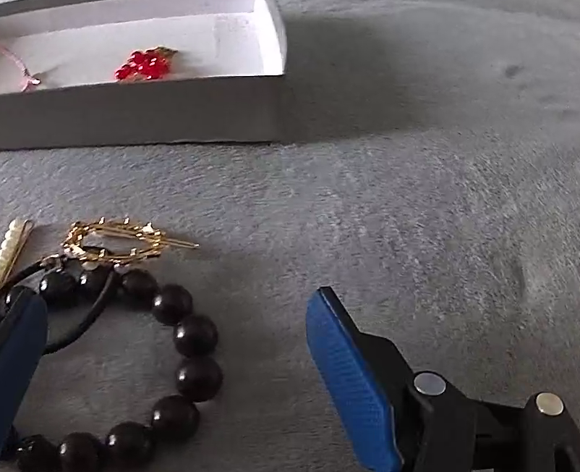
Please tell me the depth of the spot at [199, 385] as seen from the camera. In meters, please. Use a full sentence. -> From where the picture was taken, the spot at [199, 385] is about 0.124 m away.
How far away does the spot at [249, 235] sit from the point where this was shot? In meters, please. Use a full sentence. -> The depth of the spot at [249, 235] is 0.178 m.
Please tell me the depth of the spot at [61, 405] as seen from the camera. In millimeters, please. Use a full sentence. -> The camera sees the spot at [61, 405] at a depth of 120 mm.
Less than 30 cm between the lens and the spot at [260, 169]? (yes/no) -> Yes.
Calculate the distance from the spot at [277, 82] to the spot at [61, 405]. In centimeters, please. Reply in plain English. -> Straight-line distance, the spot at [277, 82] to the spot at [61, 405]: 15.8 cm.
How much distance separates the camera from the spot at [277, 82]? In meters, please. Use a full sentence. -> Seen from the camera, the spot at [277, 82] lies at a depth of 0.193 m.
